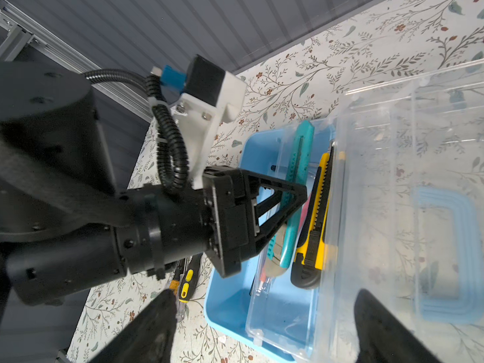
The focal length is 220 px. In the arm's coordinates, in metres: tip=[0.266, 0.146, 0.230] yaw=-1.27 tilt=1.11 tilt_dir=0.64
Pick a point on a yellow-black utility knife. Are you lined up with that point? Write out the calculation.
Yellow-black utility knife: at (306, 272)
Spot straight below the gripper: (368, 310)
Error right in the picture ~ -0.033 m
Error up in the picture ~ 0.030 m
Picture right, in the arm's axes = (cos(yaw), sin(yaw)) = (cos(-1.27), sin(-1.27)) = (0.296, -0.955)
Picture up, in the arm's axes = (-sin(yaw), cos(yaw)) = (0.955, 0.296)
Move = error right * picture right + error up * picture up = -0.033 * (0.296, -0.955) + 0.030 * (0.955, 0.296) = (0.019, 0.040) m
New position = tip + move = (0.266, 0.146) + (0.019, 0.040) = (0.285, 0.186) m
Length of the move = sqrt(0.019**2 + 0.040**2) = 0.044 m
Lined up (within 0.02 m)? 0.044 >= 0.02, so no
